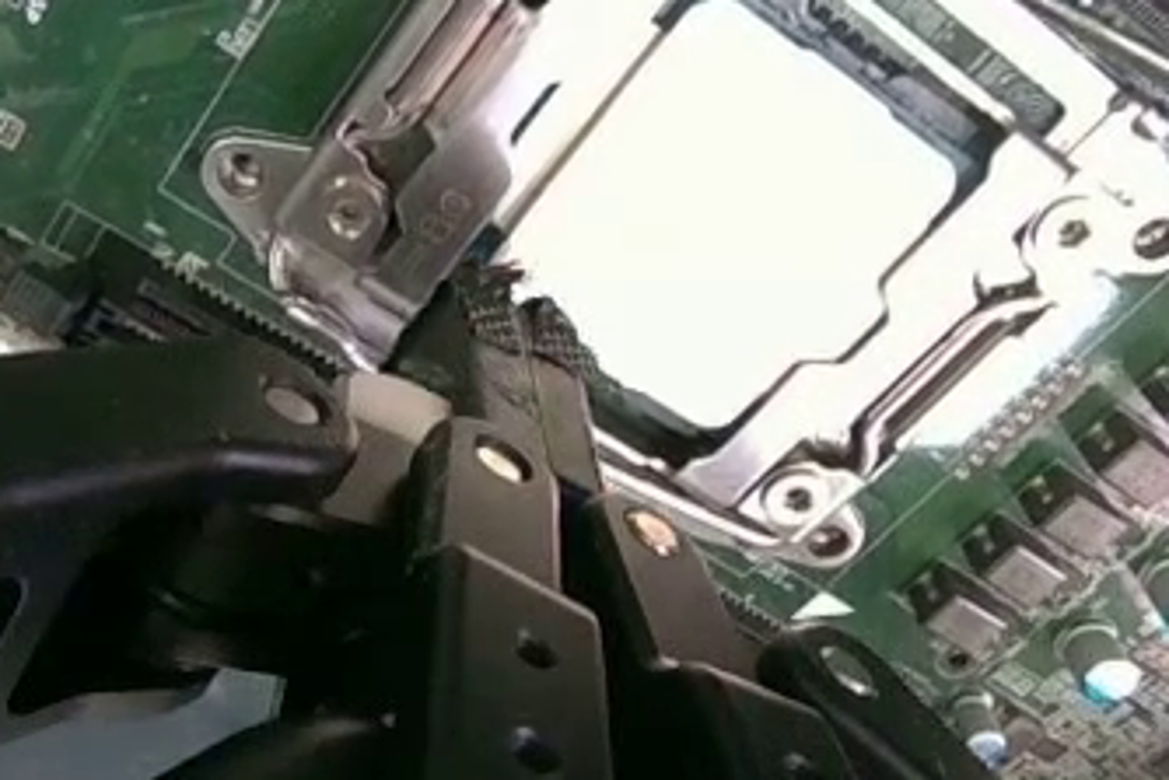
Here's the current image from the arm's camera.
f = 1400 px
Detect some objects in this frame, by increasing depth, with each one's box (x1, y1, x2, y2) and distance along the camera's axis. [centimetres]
- silver capacitor: [1057, 623, 1144, 707]; 19.3 cm
- silver capacitor: [952, 693, 1012, 770]; 20.5 cm

